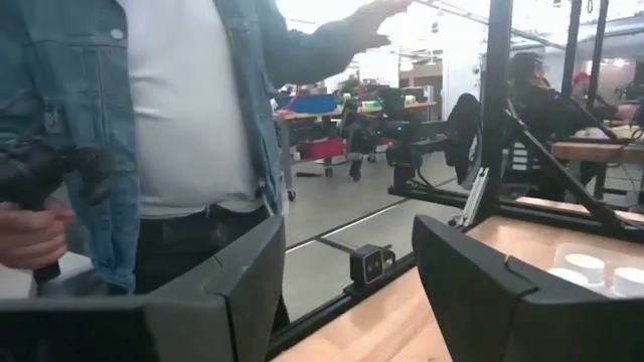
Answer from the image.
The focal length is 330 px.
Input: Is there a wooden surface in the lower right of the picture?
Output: Yes, there is a light wooden surface in the lower right.
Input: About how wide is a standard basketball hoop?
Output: A standard basketball hoop is about 18 inches, or 46 centimetres, across on the inside.
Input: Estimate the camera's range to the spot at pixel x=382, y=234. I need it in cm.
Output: 240.1
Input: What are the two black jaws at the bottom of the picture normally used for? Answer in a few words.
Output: Gripping and picking up objects
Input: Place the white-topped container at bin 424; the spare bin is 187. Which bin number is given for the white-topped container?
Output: The white-topped container should go in bin 424.
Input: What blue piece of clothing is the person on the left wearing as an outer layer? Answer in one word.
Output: Jacket
